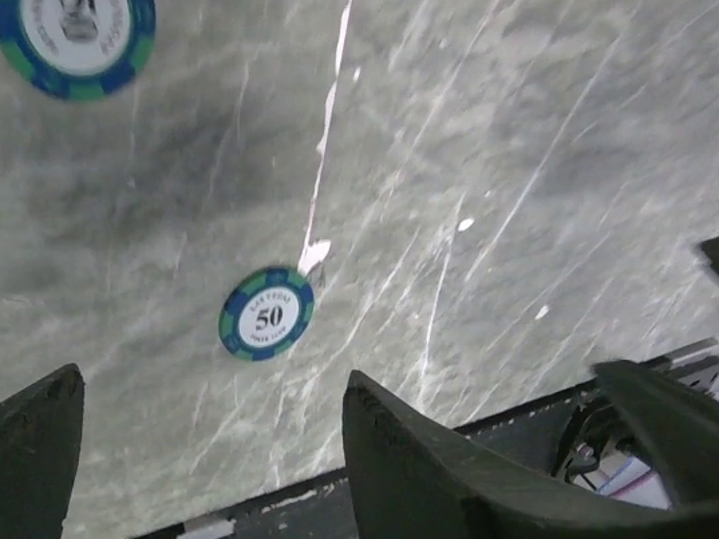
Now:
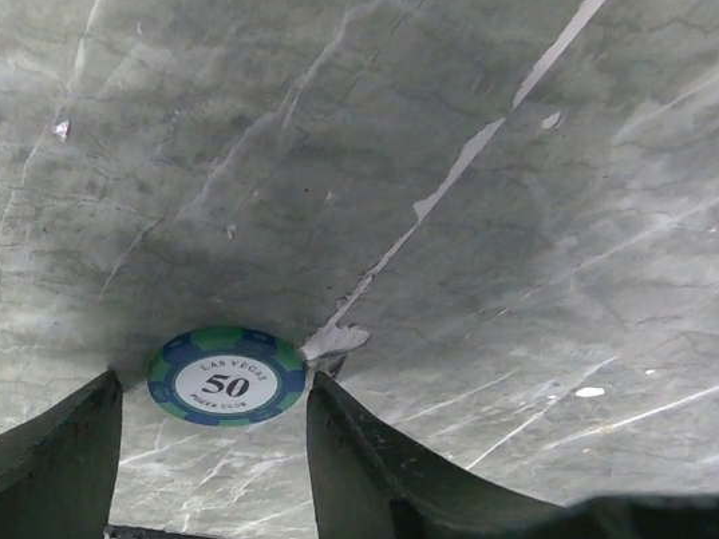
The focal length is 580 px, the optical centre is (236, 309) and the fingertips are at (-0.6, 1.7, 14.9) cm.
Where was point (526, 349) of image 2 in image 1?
[416, 210]
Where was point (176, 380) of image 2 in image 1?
[239, 328]
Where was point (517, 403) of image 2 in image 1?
[432, 252]
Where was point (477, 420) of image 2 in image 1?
[417, 278]
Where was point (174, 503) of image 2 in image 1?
[263, 458]
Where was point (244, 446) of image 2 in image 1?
[290, 373]
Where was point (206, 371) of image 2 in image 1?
[254, 311]
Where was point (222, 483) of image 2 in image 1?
[289, 418]
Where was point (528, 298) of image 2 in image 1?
[399, 177]
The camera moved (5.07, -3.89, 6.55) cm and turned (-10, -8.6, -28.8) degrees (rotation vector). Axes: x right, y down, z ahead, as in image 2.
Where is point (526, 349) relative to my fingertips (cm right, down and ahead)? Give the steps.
Same point in image 1: (416, 210)
Lens distortion: small
Without the rotation = (416, 210) rotated by (10, 8.6, 28.8) degrees = (576, 230)
Disparity in y = 230 − 349 = -119 px
Pixels from centre = 230 − 309 = -79 px
Depth = (focal length × move down − pixels from centre × move ahead) / disparity = (580 × (-3.89) − (-79) × 6.55) / (-119) = (-2256.2 − (-517.45)) / (-119) = -1738.75 / (-119) = 14.6 cm
Right of the camera = (x − centre x) × depth / focal length = (526 − 236) × 14.6 / 580 = 7.3 cm
Down from the camera = (y − centre y) × depth / focal length = (349 − 309) × 14.6 / 580 = 1.0 cm
Offset = (right, down, depth) − fingertips = (7.3, 1.0, 14.6) − (-0.6, 1.7, 14.9) = (7.9, -0.7, -0.3) cm
Between the fingers? no
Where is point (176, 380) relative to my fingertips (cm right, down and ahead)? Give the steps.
Same point in image 1: (239, 328)
Lens distortion: small
Without the rotation = (239, 328) rotated by (10, 8.6, 28.8) degrees = (339, 251)
Disparity in x = 339 − 176 = 163 px
Pixels from centre = 339 − 236 = 103 px
Depth = (focal length × move right − pixels from centre × move ahead) / disparity = (580 × 5.07 − 103 × 6.55) / 163 = (2940.6 − 674.65) / 163 = 2265.95 / 163 = 13.9 cm
Right of the camera = (x − centre x) × depth / focal length = (176 − 236) × 13.9 / 580 = -1.4 cm
Down from the camera = (y − centre y) × depth / focal length = (380 − 309) × 13.9 / 580 = 1.7 cm
Offset = (right, down, depth) − fingertips = (-1.4, 1.7, 13.9) − (-0.6, 1.7, 14.9) = (-0.8, 0.0, -1.0) cm
Between the fingers? yes
